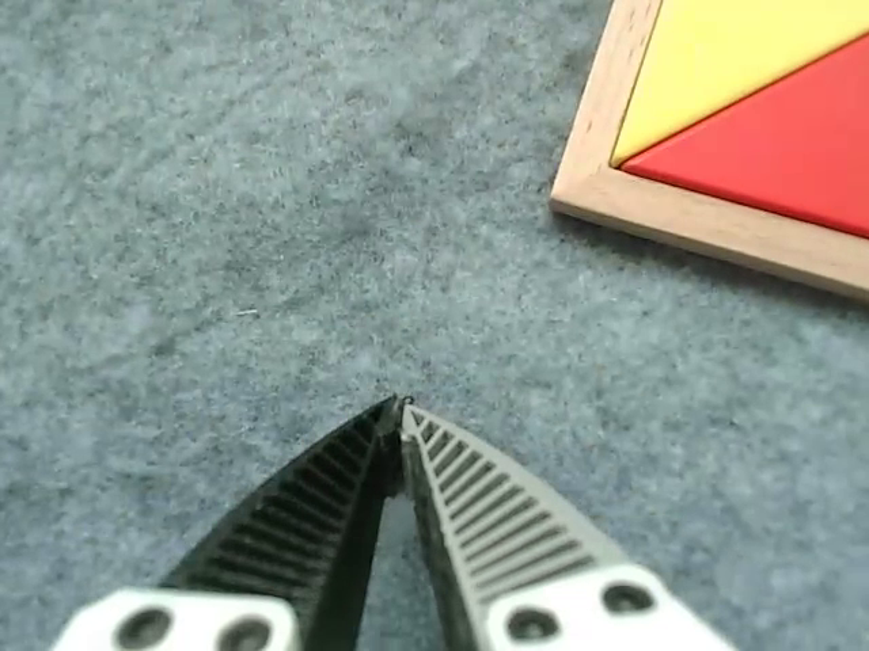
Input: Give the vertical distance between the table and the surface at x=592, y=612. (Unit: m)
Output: ~0.055m
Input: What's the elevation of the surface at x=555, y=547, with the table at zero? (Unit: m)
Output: ~0.042m
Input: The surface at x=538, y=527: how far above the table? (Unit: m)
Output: ~0.038m
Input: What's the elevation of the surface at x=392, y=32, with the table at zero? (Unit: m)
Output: ~0.000m
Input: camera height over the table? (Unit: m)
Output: ~0.131m
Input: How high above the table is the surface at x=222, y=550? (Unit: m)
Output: ~0.046m
